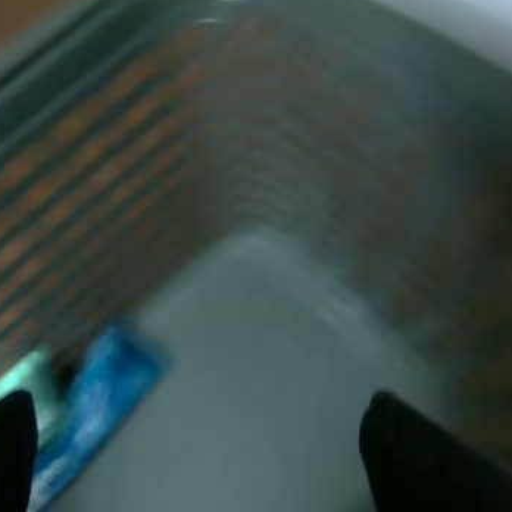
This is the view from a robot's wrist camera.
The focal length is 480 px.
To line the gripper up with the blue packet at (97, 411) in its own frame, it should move 7.5cm left and 20.2cm down.
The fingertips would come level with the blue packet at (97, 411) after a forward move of 20.3cm.
